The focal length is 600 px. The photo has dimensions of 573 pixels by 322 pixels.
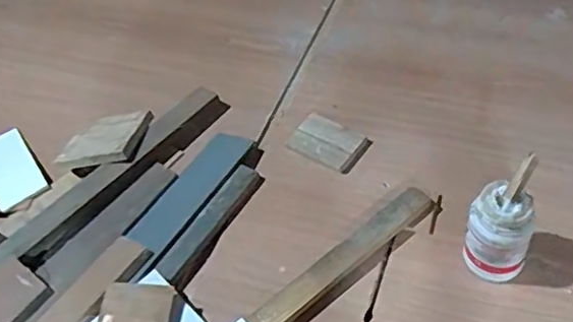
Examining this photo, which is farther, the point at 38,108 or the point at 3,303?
the point at 38,108

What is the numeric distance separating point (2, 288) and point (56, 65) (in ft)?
1.811

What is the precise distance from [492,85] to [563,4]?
0.245 m

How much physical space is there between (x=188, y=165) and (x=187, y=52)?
322 millimetres

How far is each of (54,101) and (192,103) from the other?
34.7 cm

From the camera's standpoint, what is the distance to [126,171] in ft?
3.144

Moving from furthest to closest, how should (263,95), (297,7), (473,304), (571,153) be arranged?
(297,7) → (263,95) → (571,153) → (473,304)

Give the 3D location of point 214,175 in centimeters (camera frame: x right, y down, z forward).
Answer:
(-11.0, 2.1, 93.8)

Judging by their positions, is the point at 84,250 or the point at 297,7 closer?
the point at 84,250

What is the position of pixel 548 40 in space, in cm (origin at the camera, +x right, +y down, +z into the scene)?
(47.1, -21.8, 105.4)

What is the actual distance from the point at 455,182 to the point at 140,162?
0.484m

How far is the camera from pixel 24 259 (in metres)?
0.876

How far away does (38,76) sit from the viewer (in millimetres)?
1243

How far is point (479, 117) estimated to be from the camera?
963mm

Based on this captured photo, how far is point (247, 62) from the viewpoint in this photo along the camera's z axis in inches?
45.01

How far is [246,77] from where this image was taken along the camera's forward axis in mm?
1109

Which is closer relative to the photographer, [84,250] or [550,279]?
[550,279]

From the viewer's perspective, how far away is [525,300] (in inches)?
30.06

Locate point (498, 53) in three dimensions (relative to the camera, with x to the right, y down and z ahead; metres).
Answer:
(0.380, -0.194, 1.057)

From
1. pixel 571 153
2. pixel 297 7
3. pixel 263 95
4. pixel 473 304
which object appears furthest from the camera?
pixel 297 7

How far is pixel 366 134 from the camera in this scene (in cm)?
97.5

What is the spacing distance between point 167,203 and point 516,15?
0.717 m

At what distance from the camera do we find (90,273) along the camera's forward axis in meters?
0.858
